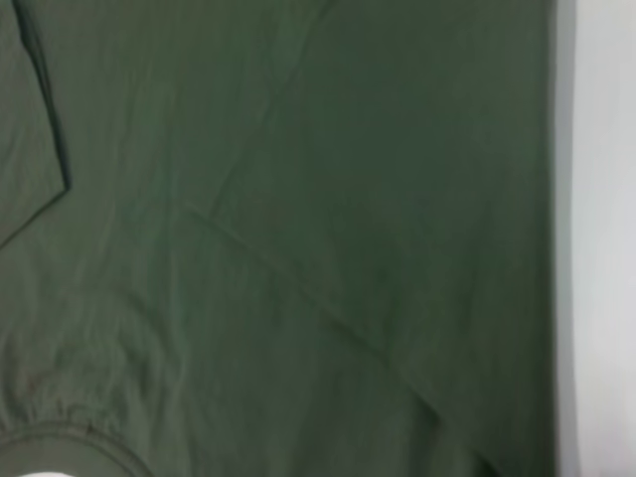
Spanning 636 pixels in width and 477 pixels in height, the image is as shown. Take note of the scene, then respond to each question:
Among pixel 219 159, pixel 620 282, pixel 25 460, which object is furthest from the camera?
pixel 25 460

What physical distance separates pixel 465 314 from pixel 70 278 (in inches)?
9.93

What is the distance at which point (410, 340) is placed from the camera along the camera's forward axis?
0.229 metres

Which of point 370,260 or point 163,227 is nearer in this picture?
point 370,260

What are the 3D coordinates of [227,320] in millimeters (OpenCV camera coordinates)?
(-46, 38, 286)

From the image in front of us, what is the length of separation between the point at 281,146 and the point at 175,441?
0.150 metres

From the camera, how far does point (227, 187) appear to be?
30.2 cm

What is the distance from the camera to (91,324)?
345 mm

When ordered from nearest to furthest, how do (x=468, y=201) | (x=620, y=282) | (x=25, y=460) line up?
1. (x=620, y=282)
2. (x=468, y=201)
3. (x=25, y=460)

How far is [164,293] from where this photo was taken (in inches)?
12.41

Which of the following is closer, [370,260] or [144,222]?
[370,260]

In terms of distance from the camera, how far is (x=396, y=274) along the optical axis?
0.238m

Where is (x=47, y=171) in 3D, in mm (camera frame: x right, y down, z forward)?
(-183, -45, 402)

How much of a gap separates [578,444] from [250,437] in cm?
13.6

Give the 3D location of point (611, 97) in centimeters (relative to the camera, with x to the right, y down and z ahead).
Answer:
(9.7, -4.8, 20.4)

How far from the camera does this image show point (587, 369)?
0.194m

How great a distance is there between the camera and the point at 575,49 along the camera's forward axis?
21.4 cm

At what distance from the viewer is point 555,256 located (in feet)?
0.674

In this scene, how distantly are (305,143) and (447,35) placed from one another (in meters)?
0.077

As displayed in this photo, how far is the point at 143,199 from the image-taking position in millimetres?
340

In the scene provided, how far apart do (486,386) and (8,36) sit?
44.3cm

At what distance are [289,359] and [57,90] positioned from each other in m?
0.274

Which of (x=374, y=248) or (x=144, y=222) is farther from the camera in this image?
(x=144, y=222)
